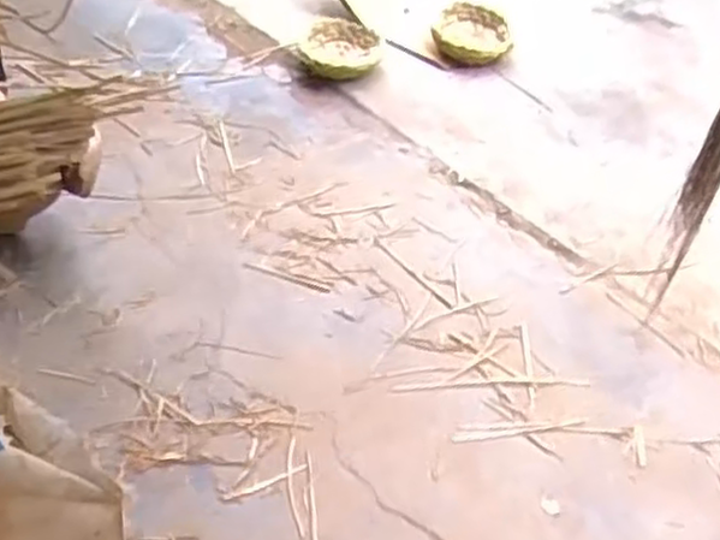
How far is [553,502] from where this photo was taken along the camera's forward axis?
111.6 cm

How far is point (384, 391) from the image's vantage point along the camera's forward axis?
47.71 inches

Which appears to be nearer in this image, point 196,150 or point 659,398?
point 659,398

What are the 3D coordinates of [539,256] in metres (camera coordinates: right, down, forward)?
(0.299, -0.022, 1.477)

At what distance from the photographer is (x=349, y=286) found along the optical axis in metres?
1.362

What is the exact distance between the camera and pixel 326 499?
1074 mm

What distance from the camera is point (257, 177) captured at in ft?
5.137

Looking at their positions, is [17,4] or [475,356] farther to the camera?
[17,4]

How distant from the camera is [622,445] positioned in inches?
47.34

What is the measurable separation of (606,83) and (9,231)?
1365mm

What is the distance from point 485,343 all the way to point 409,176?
433mm

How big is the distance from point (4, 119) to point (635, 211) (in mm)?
1207

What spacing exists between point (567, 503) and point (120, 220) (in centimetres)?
81.5

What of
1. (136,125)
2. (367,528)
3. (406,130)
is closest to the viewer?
(367,528)

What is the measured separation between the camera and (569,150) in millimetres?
1722

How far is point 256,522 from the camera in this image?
1039 mm

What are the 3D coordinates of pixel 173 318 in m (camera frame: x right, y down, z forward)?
(-0.272, 0.070, 1.258)

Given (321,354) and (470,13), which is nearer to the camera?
(321,354)

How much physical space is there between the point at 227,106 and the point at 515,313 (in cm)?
72.2

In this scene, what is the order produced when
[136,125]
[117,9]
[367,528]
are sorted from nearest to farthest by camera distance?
1. [367,528]
2. [136,125]
3. [117,9]

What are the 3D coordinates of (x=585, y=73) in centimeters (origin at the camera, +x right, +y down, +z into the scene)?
(52.0, -45.2, 204.9)

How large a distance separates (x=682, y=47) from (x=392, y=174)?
0.929 metres

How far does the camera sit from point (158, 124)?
63.95 inches
